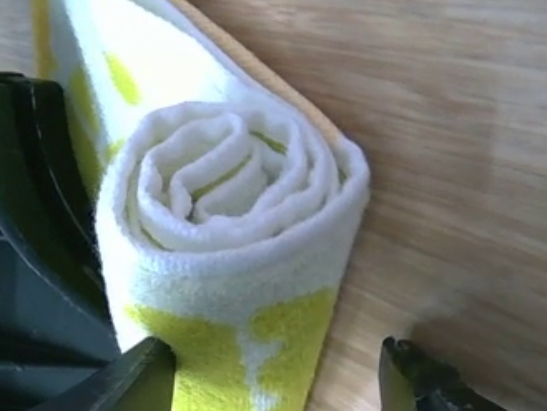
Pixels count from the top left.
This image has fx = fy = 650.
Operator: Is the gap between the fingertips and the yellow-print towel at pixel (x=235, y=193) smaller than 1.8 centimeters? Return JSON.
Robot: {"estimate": false}
